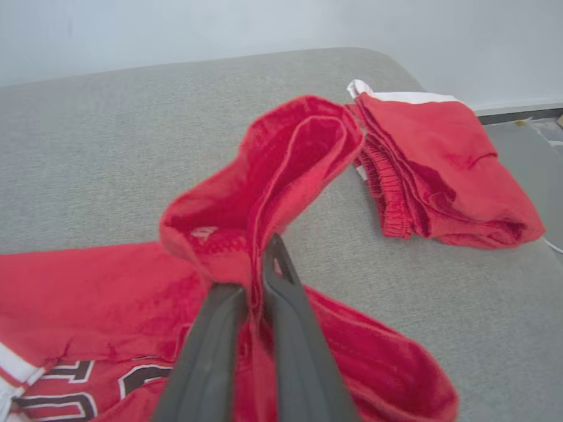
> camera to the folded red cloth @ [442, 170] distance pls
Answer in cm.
22.3 cm, roughly.
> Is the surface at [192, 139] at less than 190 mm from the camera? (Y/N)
N
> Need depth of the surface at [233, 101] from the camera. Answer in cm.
It's 34.1 cm away.
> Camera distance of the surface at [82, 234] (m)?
Roughly 0.224 m from the viewpoint.
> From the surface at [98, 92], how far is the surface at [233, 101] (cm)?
Around 16.2 cm.
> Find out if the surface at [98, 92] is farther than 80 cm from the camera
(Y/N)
N
